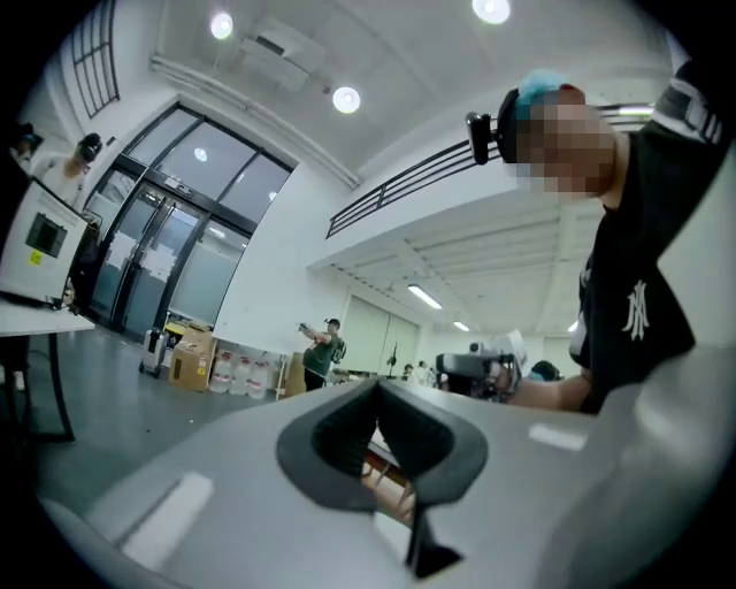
Input: Find the distance between point (406, 247) and the camera.
Output: ~2.44 m.
Input: Which is the more faraway one, point (491, 222) or point (369, 197)?
Output: Point (369, 197).
Input: Is point (483, 326) at a shallower depth than point (290, 258)? Reply YES or NO.
Output: NO.
Input: how far apart point (237, 356) and point (296, 173)
Output: ~3.83 m.
Input: What's the spatial distance between point (290, 258) and point (483, 326)?
Output: ~5.90 m.
Input: Looking at this photo, what's the depth of point (237, 356)?
Output: ~2.09 m.
